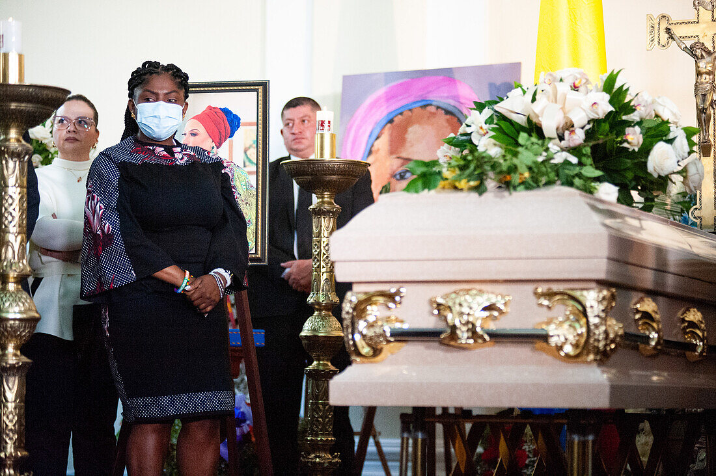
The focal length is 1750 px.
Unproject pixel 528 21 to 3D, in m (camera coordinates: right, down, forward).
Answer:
(0.83, -1.06, 8.56)

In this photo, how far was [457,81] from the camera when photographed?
8180mm

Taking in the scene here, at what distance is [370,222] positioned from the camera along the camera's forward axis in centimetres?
308

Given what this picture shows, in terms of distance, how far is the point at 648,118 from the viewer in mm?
4219

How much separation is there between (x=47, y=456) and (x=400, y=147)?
2.65 meters

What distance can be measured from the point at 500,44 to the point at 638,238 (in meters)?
5.52

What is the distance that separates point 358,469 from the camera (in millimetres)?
6508

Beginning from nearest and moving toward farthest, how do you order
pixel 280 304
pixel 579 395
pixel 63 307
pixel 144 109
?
pixel 579 395
pixel 144 109
pixel 63 307
pixel 280 304

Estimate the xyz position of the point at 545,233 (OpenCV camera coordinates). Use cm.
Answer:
(31, -1, 287)

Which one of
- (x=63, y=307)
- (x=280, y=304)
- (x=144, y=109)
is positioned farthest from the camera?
(x=280, y=304)

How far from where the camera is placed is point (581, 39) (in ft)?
21.5

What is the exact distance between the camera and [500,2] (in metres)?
8.63

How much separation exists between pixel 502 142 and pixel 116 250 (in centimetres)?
163

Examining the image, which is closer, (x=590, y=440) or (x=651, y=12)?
(x=590, y=440)

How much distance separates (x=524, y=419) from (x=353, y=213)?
430 centimetres

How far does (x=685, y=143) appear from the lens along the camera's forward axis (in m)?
4.12

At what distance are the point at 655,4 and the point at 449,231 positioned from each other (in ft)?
18.4

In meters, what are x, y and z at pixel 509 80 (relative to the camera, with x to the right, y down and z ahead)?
(0.69, -0.72, 7.97)

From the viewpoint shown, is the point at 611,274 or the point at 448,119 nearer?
the point at 611,274

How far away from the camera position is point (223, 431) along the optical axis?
299 inches

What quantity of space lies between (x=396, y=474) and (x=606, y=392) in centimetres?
579

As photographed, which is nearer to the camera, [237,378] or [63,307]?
[63,307]

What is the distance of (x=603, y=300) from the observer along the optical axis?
2.87 metres
